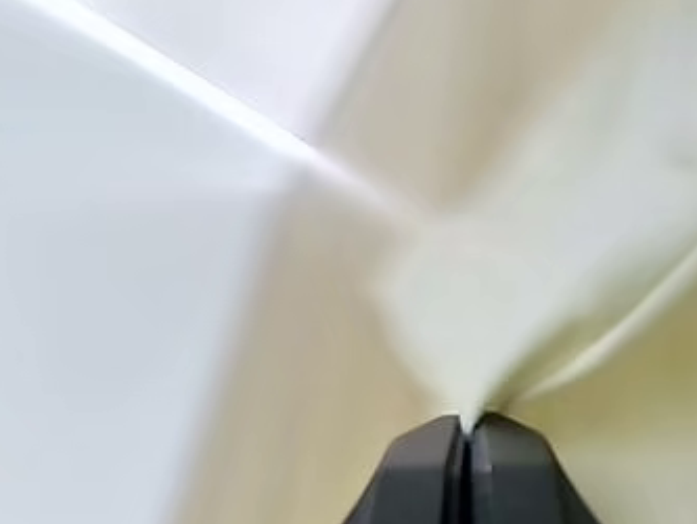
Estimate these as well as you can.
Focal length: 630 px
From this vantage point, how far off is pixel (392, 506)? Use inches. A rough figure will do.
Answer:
Around 3 in.
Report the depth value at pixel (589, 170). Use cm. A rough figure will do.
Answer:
Around 25 cm.
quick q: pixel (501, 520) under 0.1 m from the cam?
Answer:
Yes.
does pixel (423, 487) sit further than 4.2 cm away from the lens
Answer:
Yes.
